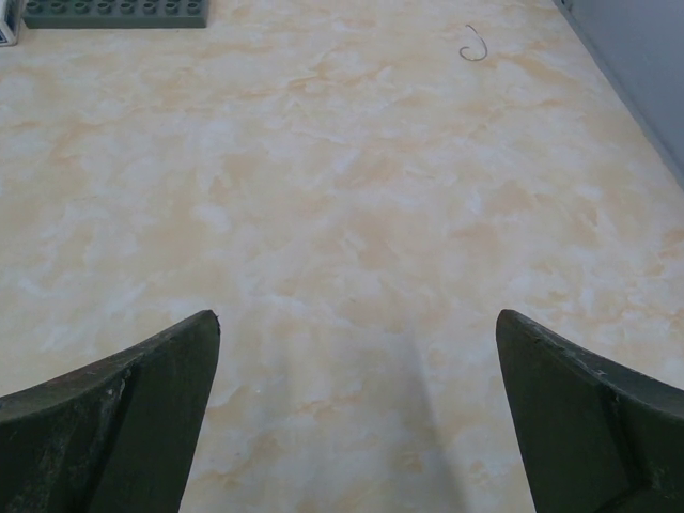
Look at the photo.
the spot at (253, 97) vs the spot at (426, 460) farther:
the spot at (253, 97)
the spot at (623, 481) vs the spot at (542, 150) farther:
the spot at (542, 150)
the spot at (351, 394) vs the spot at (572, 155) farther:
the spot at (572, 155)
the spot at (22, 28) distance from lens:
354 mm
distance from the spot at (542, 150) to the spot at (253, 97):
199 mm
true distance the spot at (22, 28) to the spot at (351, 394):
362 mm
